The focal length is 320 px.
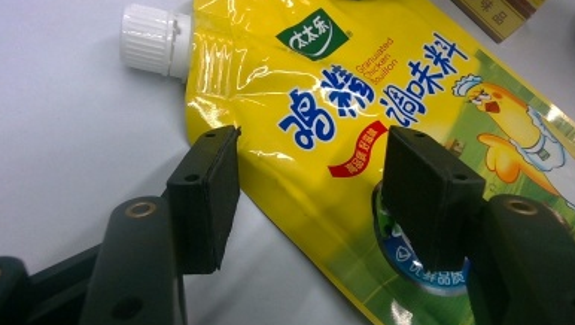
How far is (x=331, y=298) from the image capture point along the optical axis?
9.9 centimetres

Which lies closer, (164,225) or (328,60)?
(164,225)

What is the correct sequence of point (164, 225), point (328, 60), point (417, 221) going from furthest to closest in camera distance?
1. point (328, 60)
2. point (417, 221)
3. point (164, 225)

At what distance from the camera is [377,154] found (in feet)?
0.36

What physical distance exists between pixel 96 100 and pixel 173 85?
0.96 inches

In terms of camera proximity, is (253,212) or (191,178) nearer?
(191,178)

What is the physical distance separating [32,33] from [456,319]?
6.22 inches

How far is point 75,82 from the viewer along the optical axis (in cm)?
10.2

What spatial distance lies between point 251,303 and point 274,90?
66 millimetres

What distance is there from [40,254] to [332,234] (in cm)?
7.6

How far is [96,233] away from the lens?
8.5 centimetres

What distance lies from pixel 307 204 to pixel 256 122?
0.03m

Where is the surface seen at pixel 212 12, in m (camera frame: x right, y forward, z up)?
(-0.026, 0.112, 0.051)

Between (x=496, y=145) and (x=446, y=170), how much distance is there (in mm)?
83

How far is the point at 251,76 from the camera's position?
0.346ft

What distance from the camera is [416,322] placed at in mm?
98

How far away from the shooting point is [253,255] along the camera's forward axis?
0.10m

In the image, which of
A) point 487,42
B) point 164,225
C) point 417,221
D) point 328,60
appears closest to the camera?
point 164,225

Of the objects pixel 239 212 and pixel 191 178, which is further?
pixel 239 212

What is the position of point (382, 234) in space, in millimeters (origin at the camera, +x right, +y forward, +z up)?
(29, 98, -22)

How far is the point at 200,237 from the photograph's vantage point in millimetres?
73

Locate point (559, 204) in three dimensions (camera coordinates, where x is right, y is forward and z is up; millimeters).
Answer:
(124, 144, -19)

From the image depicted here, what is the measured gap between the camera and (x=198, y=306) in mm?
86
